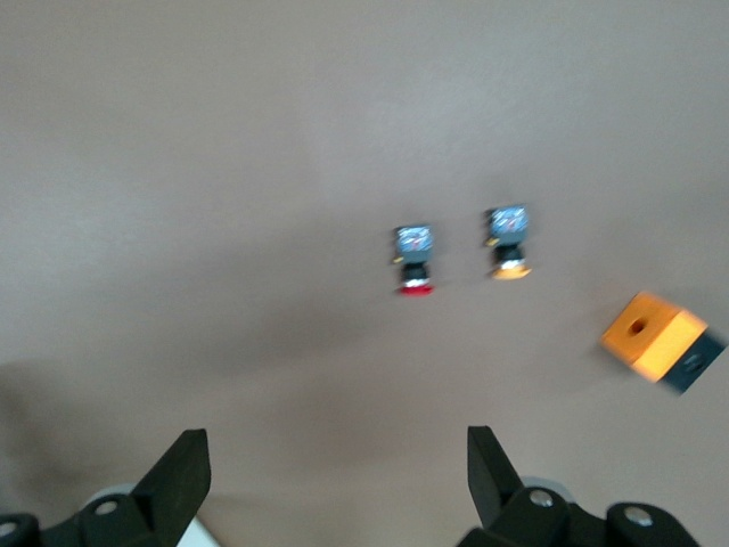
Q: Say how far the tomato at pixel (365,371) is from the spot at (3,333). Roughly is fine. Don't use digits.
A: not in frame
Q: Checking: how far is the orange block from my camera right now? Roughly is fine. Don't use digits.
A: forty-five centimetres
